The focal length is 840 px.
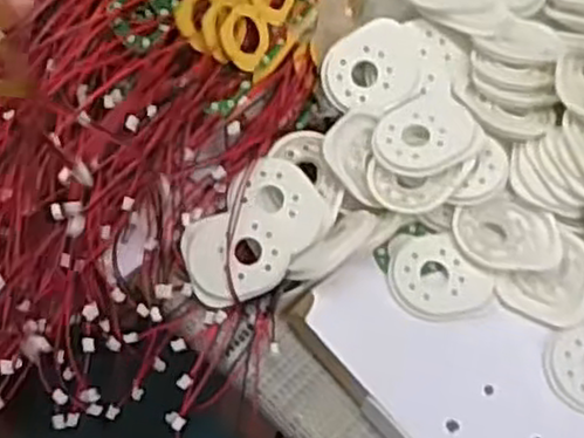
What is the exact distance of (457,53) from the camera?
516 millimetres

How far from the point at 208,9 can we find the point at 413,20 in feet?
0.437

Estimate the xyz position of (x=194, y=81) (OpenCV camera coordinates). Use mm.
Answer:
(-54, -76, 460)

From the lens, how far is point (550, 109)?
1.608ft

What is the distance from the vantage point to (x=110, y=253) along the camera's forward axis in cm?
44.7

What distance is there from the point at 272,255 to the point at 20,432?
776mm

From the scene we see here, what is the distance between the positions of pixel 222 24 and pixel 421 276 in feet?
0.583

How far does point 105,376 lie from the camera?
458 millimetres

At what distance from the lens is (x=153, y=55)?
45.7 centimetres

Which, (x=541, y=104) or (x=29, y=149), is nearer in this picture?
(x=29, y=149)

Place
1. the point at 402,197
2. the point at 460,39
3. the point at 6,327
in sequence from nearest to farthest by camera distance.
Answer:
the point at 6,327 < the point at 402,197 < the point at 460,39

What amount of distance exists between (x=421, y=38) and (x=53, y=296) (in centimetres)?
26.5

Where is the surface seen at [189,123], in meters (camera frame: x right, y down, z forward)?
(-0.057, -0.053, 0.458)

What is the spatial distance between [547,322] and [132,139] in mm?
243

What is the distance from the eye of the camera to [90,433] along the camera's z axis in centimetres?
111.1

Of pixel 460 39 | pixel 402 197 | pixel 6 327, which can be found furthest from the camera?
pixel 460 39

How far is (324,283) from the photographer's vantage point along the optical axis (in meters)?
0.458

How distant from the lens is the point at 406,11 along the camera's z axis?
527mm

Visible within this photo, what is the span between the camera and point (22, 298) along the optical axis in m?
0.426

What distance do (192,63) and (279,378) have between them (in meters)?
0.179

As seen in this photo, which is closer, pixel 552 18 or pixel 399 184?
pixel 399 184

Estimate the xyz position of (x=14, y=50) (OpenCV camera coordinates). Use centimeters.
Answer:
(-15.1, -9.2, 44.4)

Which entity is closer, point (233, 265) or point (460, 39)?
point (233, 265)
